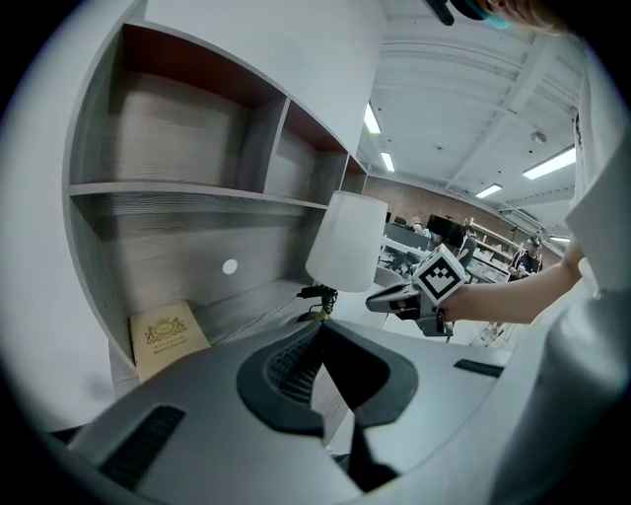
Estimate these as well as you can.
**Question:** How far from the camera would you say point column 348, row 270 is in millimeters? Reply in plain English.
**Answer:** Point column 348, row 270 is at a depth of 271 mm.

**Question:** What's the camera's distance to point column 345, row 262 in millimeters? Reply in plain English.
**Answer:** In this image, the depth of point column 345, row 262 is roughly 269 mm.

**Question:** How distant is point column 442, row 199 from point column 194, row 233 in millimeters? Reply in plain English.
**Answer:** Point column 194, row 233 and point column 442, row 199 sit about 5397 mm from each other.

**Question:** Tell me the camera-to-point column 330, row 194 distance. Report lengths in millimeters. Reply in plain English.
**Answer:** Relative to the camera, point column 330, row 194 sits at a depth of 528 mm.

